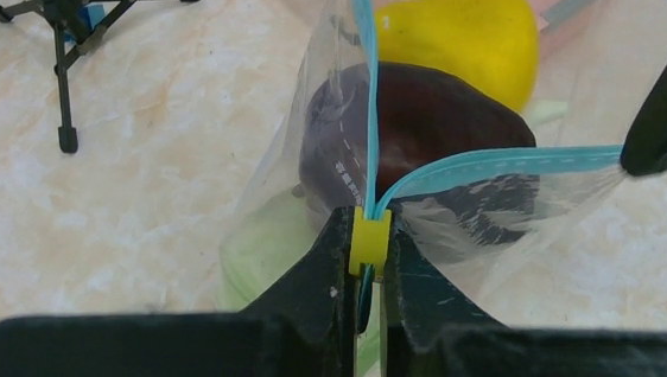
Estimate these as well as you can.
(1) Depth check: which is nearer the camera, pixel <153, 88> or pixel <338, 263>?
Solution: Pixel <338, 263>
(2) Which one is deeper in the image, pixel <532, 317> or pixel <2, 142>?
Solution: Pixel <2, 142>
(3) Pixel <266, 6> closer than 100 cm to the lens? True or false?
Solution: True
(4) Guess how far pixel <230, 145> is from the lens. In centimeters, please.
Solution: ~42.3 cm
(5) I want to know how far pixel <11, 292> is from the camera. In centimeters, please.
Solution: ~38.0 cm
